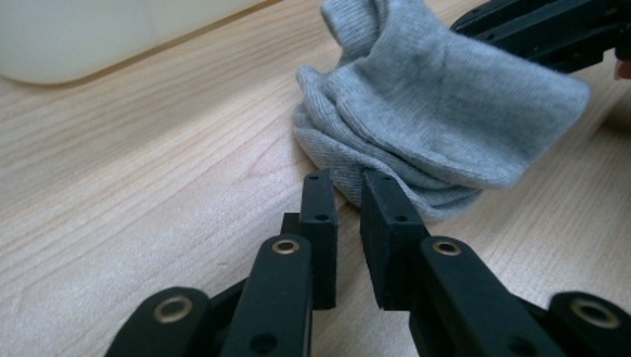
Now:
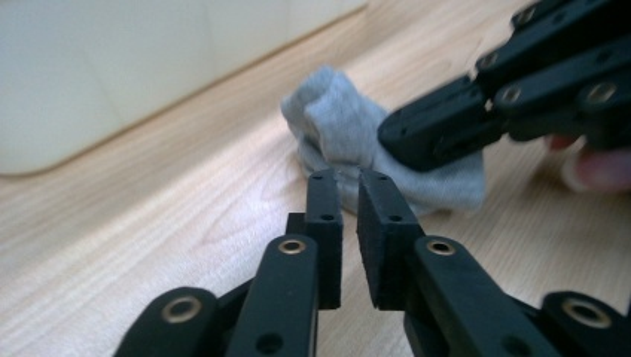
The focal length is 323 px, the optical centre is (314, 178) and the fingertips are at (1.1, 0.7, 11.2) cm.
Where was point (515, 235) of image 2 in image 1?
[581, 198]
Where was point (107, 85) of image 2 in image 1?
out of view
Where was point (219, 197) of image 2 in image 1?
[265, 128]
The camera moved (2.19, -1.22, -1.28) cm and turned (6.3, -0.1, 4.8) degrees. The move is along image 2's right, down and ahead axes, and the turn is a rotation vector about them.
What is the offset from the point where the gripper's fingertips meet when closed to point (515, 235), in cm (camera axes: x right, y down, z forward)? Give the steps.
In image 1: (581, 198)
Lens distortion: small
Corrected for the turn = (581, 198) rotated by (-6.3, 0.1, -4.8) degrees = (587, 211)
Shift in x = 587 − 515 = 72 px
Pixels from centre = 587 − 314 = 273 px
Depth = (focal length × move right − pixels from centre × move ahead) / shift = (323 × 2.19 − 273 × (-1.28)) / 72 = (707.37 − (-349.44)) / 72 = 1056.81 / 72 = 14.7 cm
Right of the camera ≈ 9.3 cm
Down from the camera ≈ 2.7 cm
From the fingertips = (right, down, depth) − fingertips = (9.3, 2.7, 14.7) − (1.1, 0.7, 11.2) = (8.2, 2.0, 3.5) cm
Is that point where the fingertips would close? no
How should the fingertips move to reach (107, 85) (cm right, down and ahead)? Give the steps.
In image 1: out of view, so can't triangulate
Depth by eye ≈ 13.9 cm
Right of the camera = (x − centre x) × depth / focal length = (107 − 314) × 13.9 / 323 = -8.9 cm
Down from the camera = (y − centre y) × depth / focal length = (85 − 178) × 13.9 / 323 = -4.0 cm
From the fingertips = (right, down, depth) − fingertips = (-8.9, -4.0, 13.9) − (1.1, 0.7, 11.2) = (-10.0, -4.7, 2.7) cm
Is that point where the fingertips would close? no
